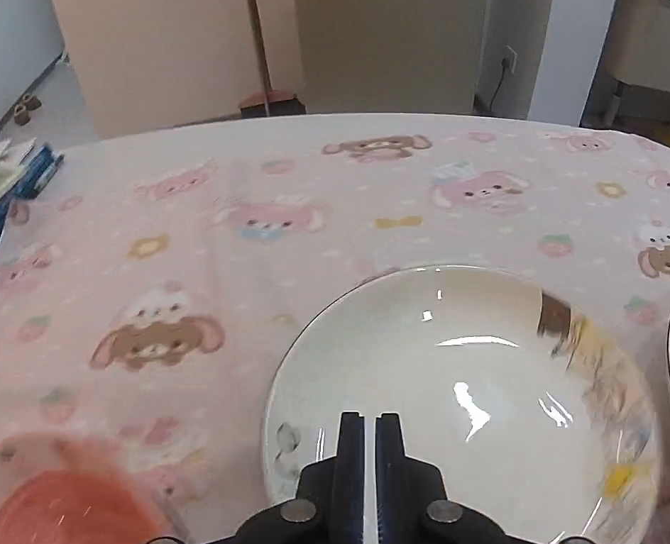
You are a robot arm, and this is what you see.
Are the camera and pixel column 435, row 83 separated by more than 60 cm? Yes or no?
yes
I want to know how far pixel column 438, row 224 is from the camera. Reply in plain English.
Maybe 31.8 cm.
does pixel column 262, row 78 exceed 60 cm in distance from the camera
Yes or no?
yes
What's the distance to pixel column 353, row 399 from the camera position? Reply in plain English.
Depth: 21.1 cm.
